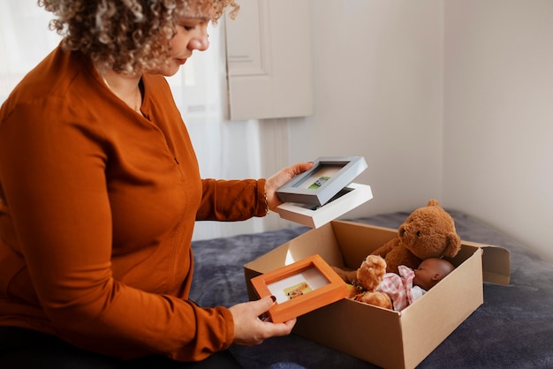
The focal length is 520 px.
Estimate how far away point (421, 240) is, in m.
1.16
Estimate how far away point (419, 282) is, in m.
1.11
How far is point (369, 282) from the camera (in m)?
1.03
